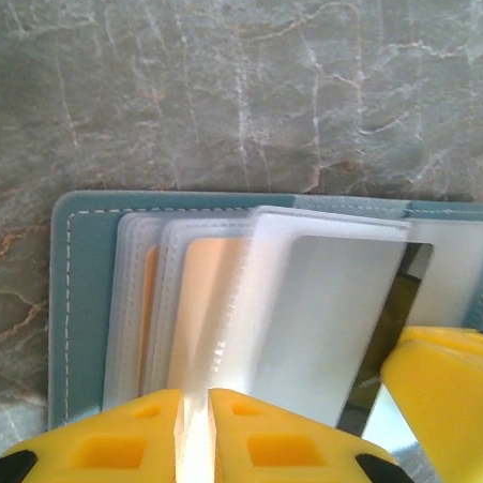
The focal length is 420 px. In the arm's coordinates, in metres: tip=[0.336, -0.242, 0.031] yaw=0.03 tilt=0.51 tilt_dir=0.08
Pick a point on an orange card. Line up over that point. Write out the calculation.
Orange card: at (211, 284)
Where the gripper would land: (182, 392)
Offset right in the picture ≈ 0.009 m
Offset up in the picture ≈ 0.026 m
Picture right, in the arm's axes = (cos(yaw), sin(yaw)) = (cos(0.03), sin(0.03)) = (1.000, 0.030)
Picture up, in the arm's axes = (-sin(yaw), cos(yaw)) = (-0.030, 1.000)
Move = offset right * picture right + offset up * picture up = 0.009 * (1.000, 0.030) + 0.026 * (-0.030, 1.000) = (0.008, 0.026) m
Goal = tip + move = (0.336, -0.242) + (0.008, 0.026) = (0.344, -0.216) m
Distance to move = sqrt(0.008^2 + 0.026^2) = 0.027 m
Lined up to begin with (within 0.02 m)? 0.027 >= 0.02, so no
